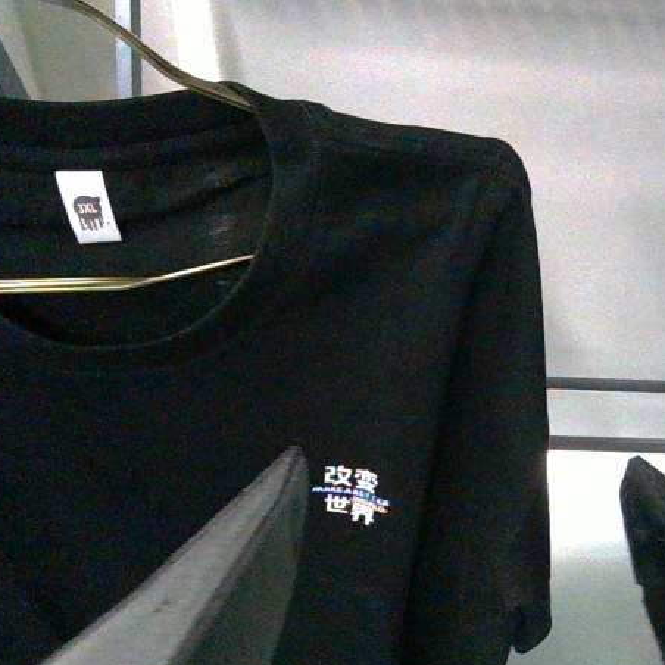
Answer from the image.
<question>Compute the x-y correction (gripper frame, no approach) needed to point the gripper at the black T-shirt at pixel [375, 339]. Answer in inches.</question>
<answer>left: 0.9 in / down: 2.4 in</answer>
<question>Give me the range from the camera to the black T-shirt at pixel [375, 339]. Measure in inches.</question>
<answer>~10.7 in</answer>
